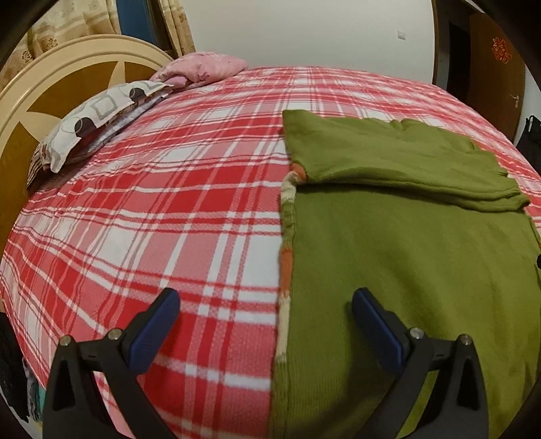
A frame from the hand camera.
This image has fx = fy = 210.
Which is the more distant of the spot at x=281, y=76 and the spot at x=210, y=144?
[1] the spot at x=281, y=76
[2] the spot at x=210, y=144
[1] the spot at x=281, y=76
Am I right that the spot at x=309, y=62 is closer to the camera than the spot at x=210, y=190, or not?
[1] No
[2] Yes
[1] No
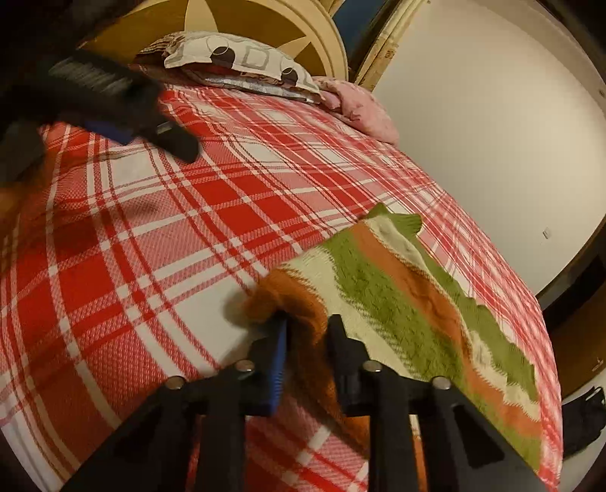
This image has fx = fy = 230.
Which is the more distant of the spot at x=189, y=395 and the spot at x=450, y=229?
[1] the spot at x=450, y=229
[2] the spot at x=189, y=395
[1] the spot at x=450, y=229
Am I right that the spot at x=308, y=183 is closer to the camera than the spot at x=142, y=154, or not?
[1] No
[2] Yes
[1] No
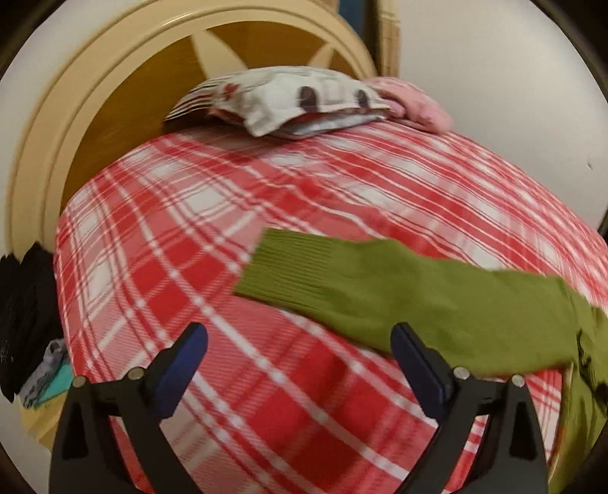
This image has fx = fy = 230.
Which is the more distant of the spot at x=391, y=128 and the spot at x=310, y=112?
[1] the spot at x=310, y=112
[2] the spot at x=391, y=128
[2] the spot at x=391, y=128
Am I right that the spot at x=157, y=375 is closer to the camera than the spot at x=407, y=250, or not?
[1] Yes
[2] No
[1] Yes
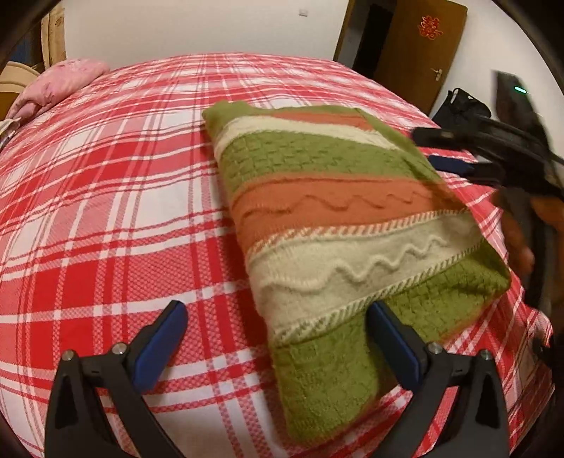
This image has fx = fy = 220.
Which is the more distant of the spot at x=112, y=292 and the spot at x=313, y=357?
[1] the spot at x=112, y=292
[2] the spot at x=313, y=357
[1] the spot at x=112, y=292
